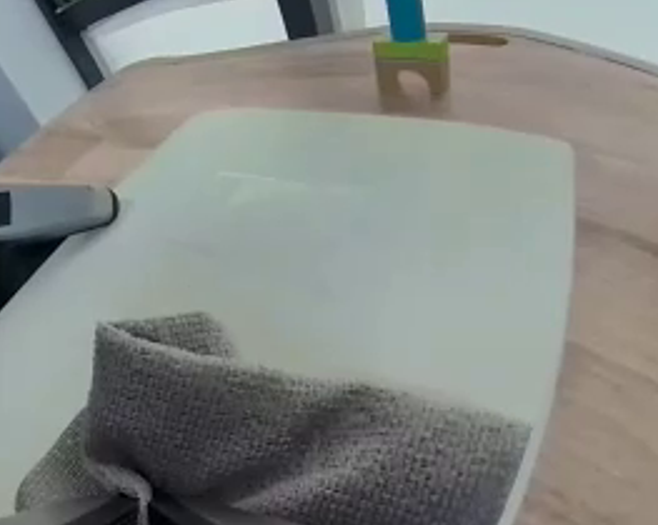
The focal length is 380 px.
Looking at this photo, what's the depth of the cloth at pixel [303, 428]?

104 mm

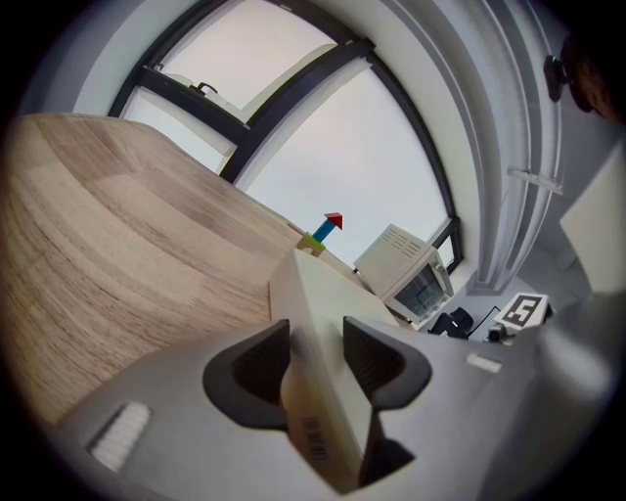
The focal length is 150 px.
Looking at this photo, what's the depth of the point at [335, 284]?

153 mm

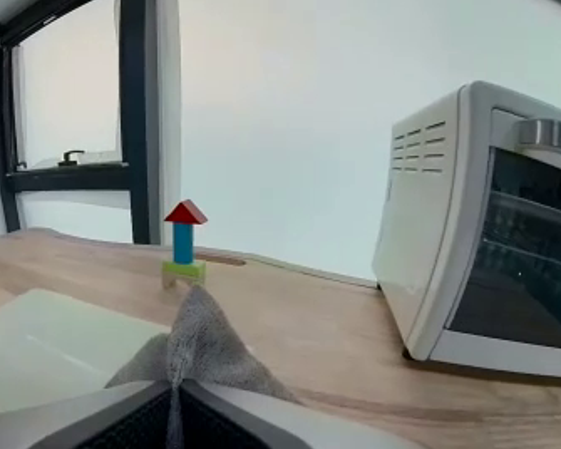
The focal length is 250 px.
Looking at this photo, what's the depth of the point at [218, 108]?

788 mm

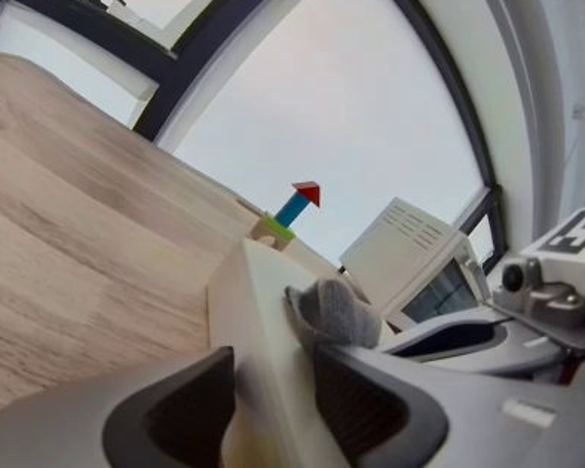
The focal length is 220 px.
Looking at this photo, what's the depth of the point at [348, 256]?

639 mm

